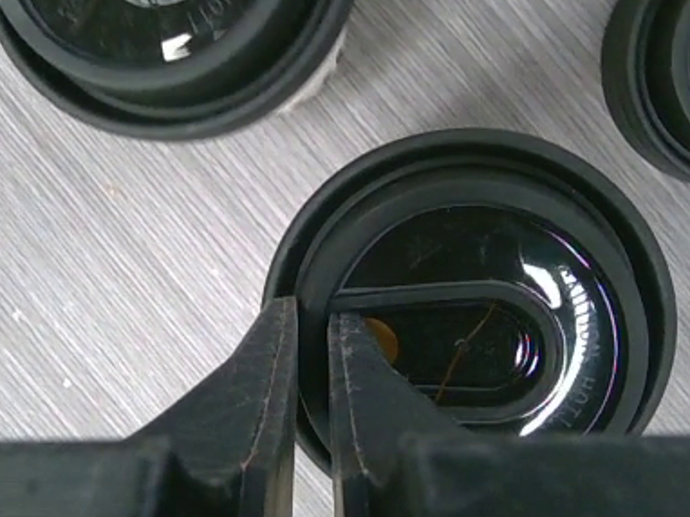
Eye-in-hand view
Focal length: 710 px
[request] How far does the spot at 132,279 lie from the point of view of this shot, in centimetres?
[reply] Its depth is about 27.7 centimetres.
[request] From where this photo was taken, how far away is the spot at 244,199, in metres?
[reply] Looks like 0.269 metres.
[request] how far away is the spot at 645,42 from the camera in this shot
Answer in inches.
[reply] Close to 8.6 inches.
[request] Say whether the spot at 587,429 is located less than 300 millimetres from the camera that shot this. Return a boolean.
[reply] True
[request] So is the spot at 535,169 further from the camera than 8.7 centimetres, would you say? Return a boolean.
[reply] True
